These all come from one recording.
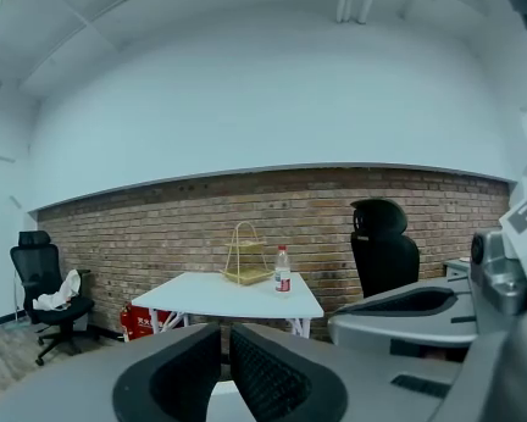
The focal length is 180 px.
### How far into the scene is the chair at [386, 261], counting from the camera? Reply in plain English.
Roughly 71.5 centimeters from the viewpoint.

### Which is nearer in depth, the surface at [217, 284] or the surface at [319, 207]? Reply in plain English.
The surface at [217, 284], by the look of it.

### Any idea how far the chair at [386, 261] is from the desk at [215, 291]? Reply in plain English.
About 76.9 centimeters apart.

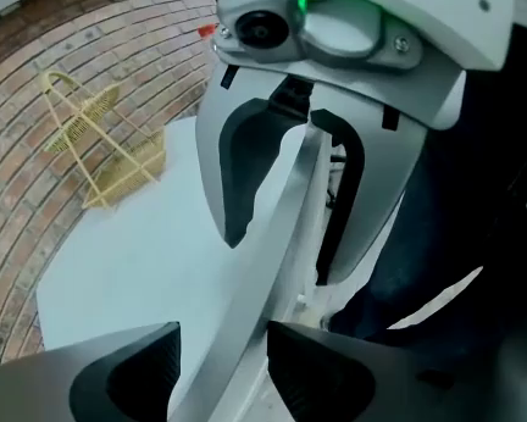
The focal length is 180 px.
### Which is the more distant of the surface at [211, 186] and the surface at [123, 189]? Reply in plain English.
The surface at [123, 189], I'd say.

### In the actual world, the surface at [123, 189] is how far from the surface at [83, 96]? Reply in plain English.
About 37.9 centimeters apart.

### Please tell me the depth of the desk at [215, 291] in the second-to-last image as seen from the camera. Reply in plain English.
Depth: 80.4 centimeters.

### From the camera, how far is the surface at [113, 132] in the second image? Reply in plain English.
Somewhere near 46.9 centimeters.

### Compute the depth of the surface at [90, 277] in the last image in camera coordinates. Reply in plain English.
I'd say 24.1 centimeters.

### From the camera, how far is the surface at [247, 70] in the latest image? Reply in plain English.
The camera is 9.3 centimeters from the surface at [247, 70] in the latest image.

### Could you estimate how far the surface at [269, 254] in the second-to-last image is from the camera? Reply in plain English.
119.1 centimeters.

